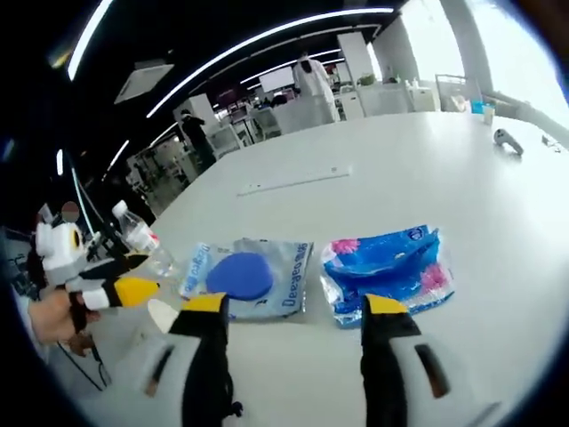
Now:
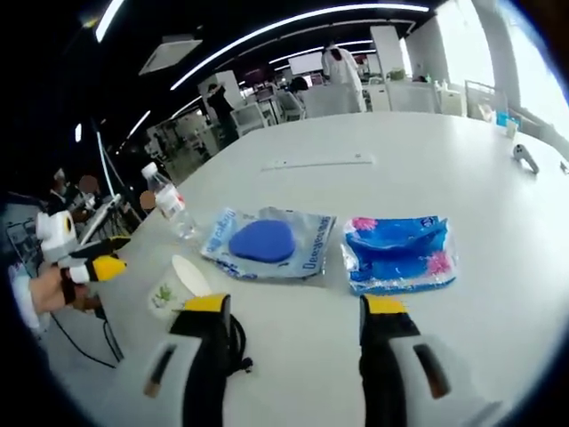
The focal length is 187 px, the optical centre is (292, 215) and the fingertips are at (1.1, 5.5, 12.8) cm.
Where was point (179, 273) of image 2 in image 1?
[156, 318]
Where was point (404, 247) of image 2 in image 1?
[392, 269]
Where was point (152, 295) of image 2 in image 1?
[136, 341]
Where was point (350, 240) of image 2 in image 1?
[330, 270]
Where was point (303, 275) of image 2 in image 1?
[284, 313]
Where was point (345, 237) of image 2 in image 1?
[324, 267]
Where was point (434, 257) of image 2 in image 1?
[428, 272]
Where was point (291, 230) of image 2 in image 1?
[267, 263]
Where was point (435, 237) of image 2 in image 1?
[426, 251]
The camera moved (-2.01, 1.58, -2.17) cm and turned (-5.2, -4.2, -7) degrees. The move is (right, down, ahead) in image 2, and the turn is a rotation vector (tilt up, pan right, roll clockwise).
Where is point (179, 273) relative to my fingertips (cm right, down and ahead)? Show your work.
Match in image 1: (156, 318)
Lens distortion: too large to triangulate
Depth ≈ 19.0 cm
Right of the camera ≈ -13.9 cm
Down from the camera ≈ 7.0 cm
From the fingertips = (right, down, depth) - fingertips = (-13.9, 7.0, 19.0) - (1.1, 5.5, 12.8) = (-15.0, 1.5, 6.2) cm
If I closed now, would that point be between the fingertips? no
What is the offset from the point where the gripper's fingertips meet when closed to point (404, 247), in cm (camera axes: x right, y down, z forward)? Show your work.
Match in image 1: (392, 269)
Lens distortion: too large to triangulate
Depth ≈ 18.1 cm
Right of the camera ≈ 12.5 cm
Down from the camera ≈ 3.6 cm
From the fingertips = (right, down, depth) - fingertips = (12.5, 3.6, 18.1) - (1.1, 5.5, 12.8) = (11.4, -1.9, 5.3) cm
If I closed now, would that point be between the fingertips? no
